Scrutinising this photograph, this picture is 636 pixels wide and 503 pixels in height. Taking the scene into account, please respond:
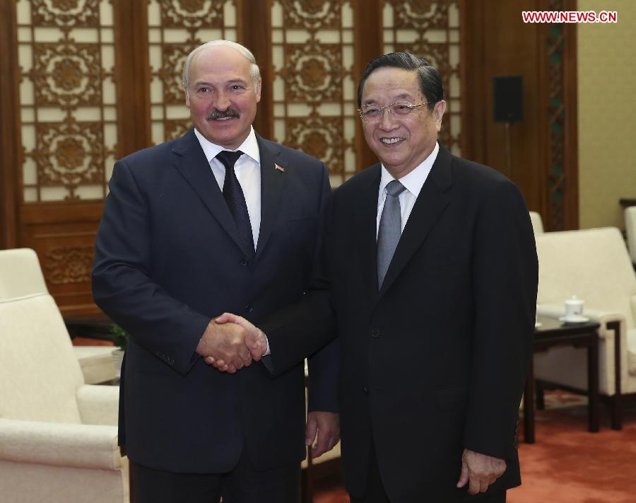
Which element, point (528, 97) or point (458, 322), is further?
point (528, 97)

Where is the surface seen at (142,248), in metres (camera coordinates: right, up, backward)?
(-0.37, 0.01, -2.02)

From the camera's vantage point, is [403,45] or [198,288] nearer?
[198,288]

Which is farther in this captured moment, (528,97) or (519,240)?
(528,97)

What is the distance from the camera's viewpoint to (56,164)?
23.6ft

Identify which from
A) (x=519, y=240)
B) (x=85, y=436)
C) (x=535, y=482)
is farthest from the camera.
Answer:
(x=535, y=482)

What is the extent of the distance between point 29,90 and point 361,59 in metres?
2.65

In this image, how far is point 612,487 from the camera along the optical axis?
3.74 m

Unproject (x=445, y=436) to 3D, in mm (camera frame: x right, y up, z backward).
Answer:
(251, -365, -1876)

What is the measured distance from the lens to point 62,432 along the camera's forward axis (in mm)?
2611

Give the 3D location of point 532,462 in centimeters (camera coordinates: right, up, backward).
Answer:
(92, -91, -410)

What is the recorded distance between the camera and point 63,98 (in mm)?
7152

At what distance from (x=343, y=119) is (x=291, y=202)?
227 inches

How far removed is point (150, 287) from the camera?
6.47 ft

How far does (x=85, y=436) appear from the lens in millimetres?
2580

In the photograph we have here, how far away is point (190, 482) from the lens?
204 cm

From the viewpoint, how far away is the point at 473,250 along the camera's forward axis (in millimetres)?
1858

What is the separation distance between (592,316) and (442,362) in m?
2.92

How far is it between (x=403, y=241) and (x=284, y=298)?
1.20 ft

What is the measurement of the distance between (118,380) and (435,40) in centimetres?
506

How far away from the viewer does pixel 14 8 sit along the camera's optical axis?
274 inches

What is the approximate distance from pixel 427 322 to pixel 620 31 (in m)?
6.43

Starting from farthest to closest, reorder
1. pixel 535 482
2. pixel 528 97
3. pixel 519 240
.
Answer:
1. pixel 528 97
2. pixel 535 482
3. pixel 519 240
